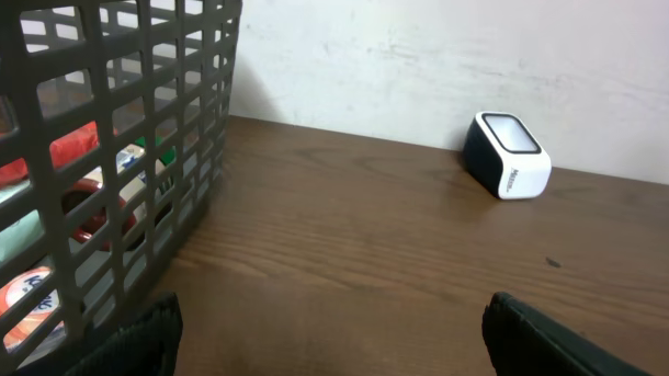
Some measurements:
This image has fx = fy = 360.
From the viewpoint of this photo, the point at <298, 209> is 41.1 cm away.
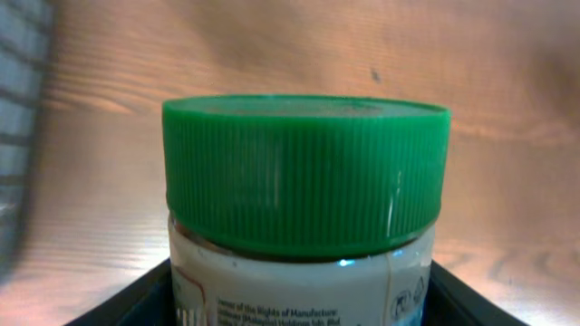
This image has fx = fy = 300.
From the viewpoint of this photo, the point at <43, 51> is 30.9 cm away.
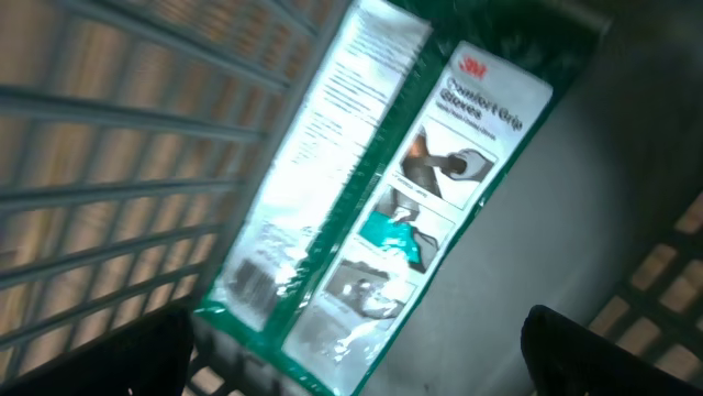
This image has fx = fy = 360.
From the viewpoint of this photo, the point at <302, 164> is 23.5 cm away.
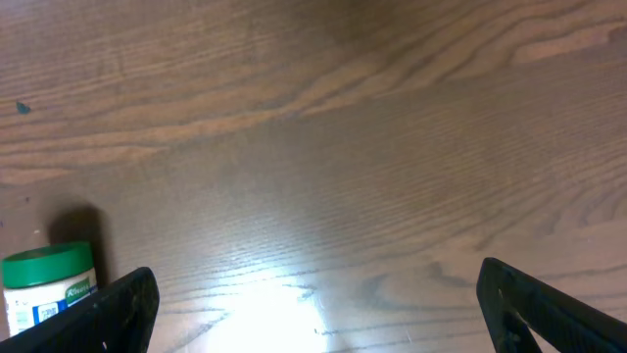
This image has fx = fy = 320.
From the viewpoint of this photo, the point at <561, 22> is 32.2 cm away.
